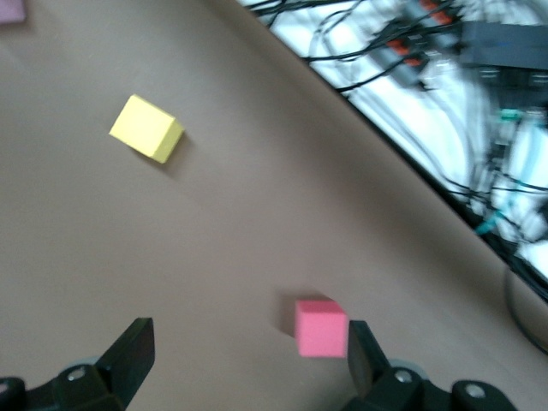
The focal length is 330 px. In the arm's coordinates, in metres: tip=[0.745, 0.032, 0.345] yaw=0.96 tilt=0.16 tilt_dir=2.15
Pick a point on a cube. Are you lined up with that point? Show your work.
Cube: pixel (143, 126)
Spot straight below the gripper: (253, 254)
Error right in the image ≈ -0.143 m
Error up in the image ≈ 0.178 m
Image right, in the arm's axes = (cos(yaw), sin(yaw)) = (cos(0.96), sin(0.96)) = (0.574, 0.819)
Image up, in the arm's axes = (-sin(yaw), cos(yaw)) = (-0.819, 0.574)
Move = error right × image right + error up × image up = -0.143 × (0.574, 0.819) + 0.178 × (-0.819, 0.574) = (-0.228, -0.015) m
Target = tip + move = (0.745, 0.032) + (-0.228, -0.015) = (0.517, 0.017) m
Length of the move = √((-0.228)² + (-0.015)²) = 0.228 m
Lined up (within 0.02 m)? 0.228 ≥ 0.02, so no
